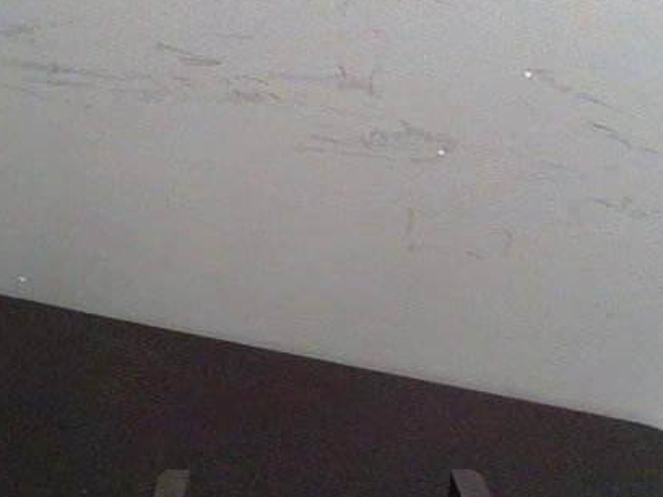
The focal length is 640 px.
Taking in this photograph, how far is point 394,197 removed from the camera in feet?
1.302

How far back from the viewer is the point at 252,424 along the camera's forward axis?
0.356 m

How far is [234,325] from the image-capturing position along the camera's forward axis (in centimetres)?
43.5

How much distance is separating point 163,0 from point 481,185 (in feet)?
0.699

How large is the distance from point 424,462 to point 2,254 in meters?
0.310

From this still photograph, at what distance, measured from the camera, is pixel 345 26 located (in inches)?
14.31

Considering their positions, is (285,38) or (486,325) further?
(486,325)

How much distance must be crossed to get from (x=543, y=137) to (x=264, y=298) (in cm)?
19.8

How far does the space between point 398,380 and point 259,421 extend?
10.7 cm

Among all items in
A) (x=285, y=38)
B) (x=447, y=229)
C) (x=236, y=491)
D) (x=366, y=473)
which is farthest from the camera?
(x=447, y=229)

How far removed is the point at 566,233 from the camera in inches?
15.72

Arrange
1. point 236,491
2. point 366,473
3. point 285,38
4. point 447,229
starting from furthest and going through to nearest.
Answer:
point 447,229
point 285,38
point 366,473
point 236,491

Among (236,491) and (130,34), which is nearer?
(236,491)

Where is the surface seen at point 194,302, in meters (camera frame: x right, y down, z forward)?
(-0.094, 0.037, 0.430)

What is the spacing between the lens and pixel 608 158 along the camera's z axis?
382 millimetres

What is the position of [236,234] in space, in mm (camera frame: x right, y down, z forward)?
(-61, -9, 411)

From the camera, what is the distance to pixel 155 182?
40.2 cm

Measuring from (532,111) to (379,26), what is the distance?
0.324 feet

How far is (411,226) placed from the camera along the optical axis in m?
0.403

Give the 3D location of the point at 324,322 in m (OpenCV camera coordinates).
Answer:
(-0.005, 0.050, 0.430)

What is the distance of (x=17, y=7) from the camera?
0.369 m

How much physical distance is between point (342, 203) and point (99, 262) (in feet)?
0.553

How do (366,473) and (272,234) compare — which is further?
(272,234)
